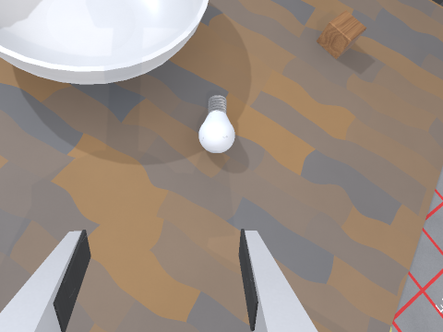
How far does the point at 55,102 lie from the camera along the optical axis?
216mm

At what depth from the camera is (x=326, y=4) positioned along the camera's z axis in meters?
0.305

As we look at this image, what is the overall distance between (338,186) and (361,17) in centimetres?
16.0

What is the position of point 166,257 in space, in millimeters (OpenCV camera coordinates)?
(-32, 52, 197)

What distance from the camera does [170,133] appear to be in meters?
0.226

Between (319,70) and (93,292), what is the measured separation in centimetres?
21.9

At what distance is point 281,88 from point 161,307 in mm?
169

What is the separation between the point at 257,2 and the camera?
28.8 centimetres

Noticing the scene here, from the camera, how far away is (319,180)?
0.239 meters

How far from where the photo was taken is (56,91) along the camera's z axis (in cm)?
21.9

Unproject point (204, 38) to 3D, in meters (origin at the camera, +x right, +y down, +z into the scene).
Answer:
(-0.013, -0.094, 0.262)

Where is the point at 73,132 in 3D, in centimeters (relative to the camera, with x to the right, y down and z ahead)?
(-9.1, -2.1, 21.2)

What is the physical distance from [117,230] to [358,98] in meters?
0.199

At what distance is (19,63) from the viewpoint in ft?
0.570

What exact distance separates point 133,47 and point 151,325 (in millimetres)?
176

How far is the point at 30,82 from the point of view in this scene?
0.217 m

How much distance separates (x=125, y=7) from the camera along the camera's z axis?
25.1cm
